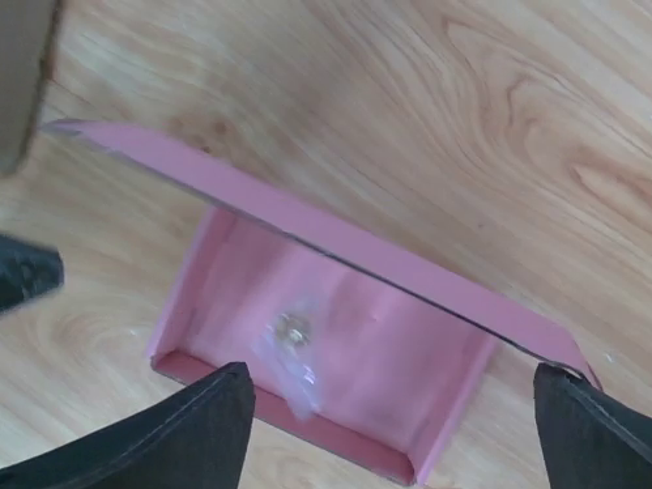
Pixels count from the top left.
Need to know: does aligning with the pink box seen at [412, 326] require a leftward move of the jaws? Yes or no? no
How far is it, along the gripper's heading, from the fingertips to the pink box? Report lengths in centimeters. 7.5 cm
